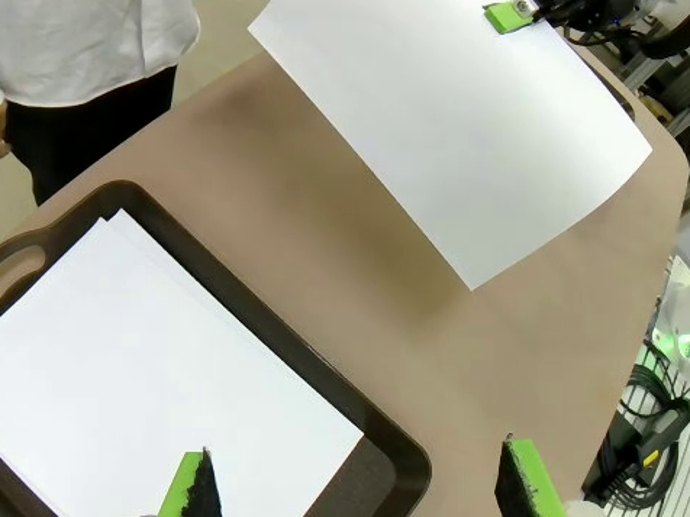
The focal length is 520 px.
1. How distant is the point at column 396, row 490 from the point at column 481, row 314 (cm)? A rough figure will do. Answer in JSON.
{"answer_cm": 21}
2. distance from the held sheet at column 448, row 100 to the point at column 555, row 64 (cm)? A rough figure will do. Answer in JSON.
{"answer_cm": 8}
3. What's the depth to the held sheet at column 448, row 100 (cm)? A rough figure will do. Answer in JSON.
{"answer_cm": 36}
